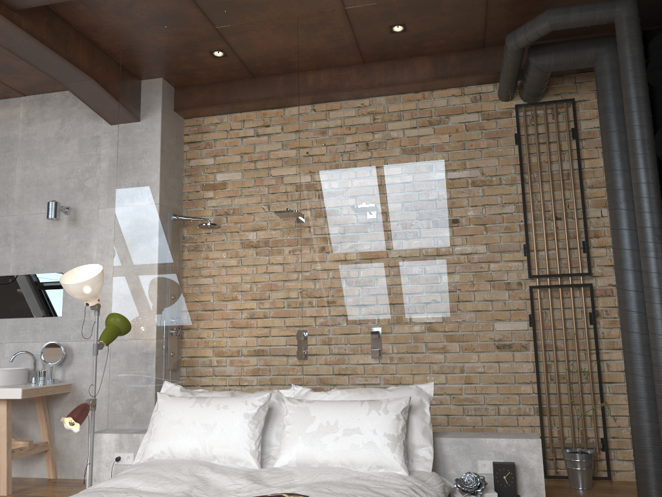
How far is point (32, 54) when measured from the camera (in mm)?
3974

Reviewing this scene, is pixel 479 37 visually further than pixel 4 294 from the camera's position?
No

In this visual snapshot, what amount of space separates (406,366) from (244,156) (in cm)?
181

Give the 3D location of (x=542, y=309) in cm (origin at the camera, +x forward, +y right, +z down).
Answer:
(437, 161, 46)

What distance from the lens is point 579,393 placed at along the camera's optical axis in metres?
4.22

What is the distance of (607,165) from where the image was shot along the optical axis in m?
3.89

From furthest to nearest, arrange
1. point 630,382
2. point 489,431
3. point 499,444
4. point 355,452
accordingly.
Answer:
point 630,382, point 489,431, point 499,444, point 355,452

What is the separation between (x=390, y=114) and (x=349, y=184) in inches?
21.4

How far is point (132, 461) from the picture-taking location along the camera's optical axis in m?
3.66

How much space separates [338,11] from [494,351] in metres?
2.54

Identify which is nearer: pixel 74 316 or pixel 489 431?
pixel 489 431

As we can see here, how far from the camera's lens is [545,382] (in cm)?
428

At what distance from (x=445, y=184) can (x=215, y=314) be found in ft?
5.79

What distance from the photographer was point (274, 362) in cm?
377

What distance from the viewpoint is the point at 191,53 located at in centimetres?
426

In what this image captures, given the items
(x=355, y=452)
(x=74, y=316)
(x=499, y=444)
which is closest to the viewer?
(x=355, y=452)

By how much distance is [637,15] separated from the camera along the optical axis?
3.48 meters

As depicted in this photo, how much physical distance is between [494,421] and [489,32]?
2484 millimetres

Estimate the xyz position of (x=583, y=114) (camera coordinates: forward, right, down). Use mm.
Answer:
(4594, 2023, -1075)

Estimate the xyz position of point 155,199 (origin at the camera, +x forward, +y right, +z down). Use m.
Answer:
(4.14, -1.27, -0.35)

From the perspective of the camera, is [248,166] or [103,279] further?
[248,166]

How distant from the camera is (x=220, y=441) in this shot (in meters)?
3.12

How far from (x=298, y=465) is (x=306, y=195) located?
174cm
